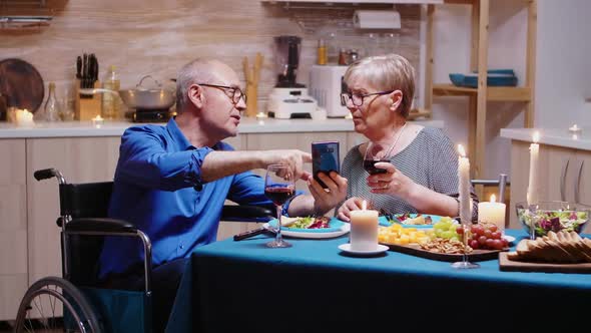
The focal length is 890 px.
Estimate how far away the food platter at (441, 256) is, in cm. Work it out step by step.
Edges: (381, 243), (501, 250)
Real size parallel to the image plane ≈ 27.0 cm
Size in the image = √((501 - 381)² + (250 - 243)²) = 120 px
Distance = focal length · real size / size in the image = 890 · 27.0 / 120 = 200.2 cm
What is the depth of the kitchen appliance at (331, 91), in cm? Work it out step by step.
Edges: (328, 65), (328, 117)
Real size parallel to the image plane ≈ 28.0 cm
Size in the image = 117 - 65 = 52 px
Distance = focal length · real size / size in the image = 890 · 28.0 / 52 = 479.2 cm
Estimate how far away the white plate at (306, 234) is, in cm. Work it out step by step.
Edges: (262, 227), (349, 226)
Real size parallel to the image plane ≈ 22.2 cm
Size in the image = √((349 - 262)² + (227 - 226)²) = 87 px
Distance = focal length · real size / size in the image = 890 · 22.2 / 87 = 227.1 cm
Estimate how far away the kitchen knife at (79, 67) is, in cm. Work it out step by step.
Edges: (79, 55), (79, 79)
Real size parallel to the image plane ≈ 12.7 cm
Size in the image = 79 - 55 = 24 px
Distance = focal length · real size / size in the image = 890 · 12.7 / 24 = 471.0 cm
